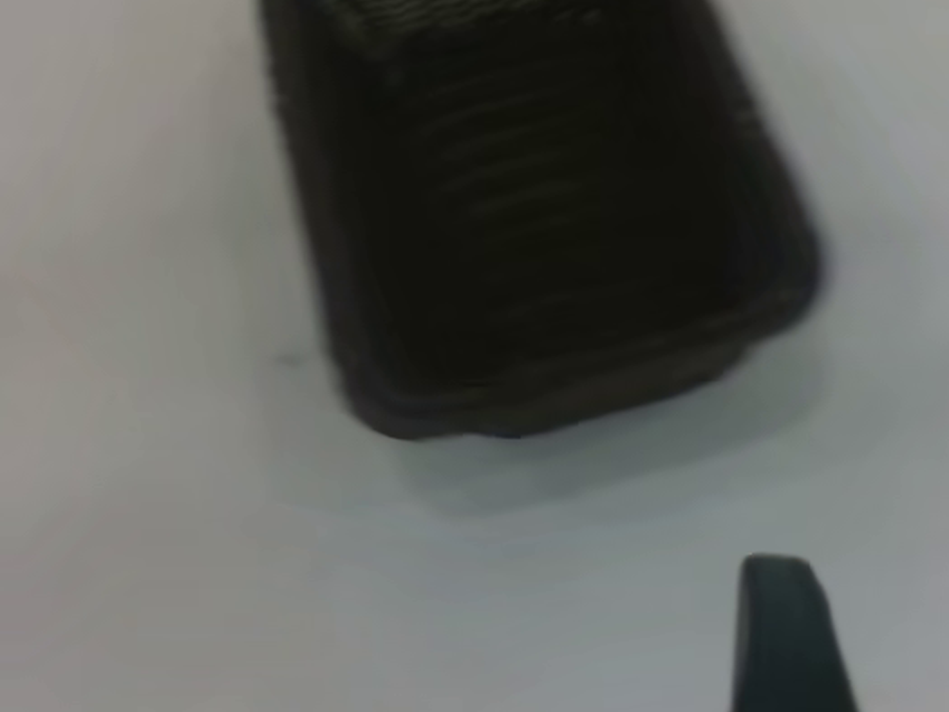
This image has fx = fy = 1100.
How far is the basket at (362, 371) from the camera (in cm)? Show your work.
Physical size ≈ 19.1 cm
Edge pixels: (299, 200), (753, 99)
Size in the image = sqrt((753 - 299)^2 + (200 - 99)^2) = 465 px
Depth = focal length * physical size / size in the image = 1100 * 19.1 / 465 = 45.2 cm
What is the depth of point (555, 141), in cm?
57.8
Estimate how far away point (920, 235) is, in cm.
54.1
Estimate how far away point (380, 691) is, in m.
0.457
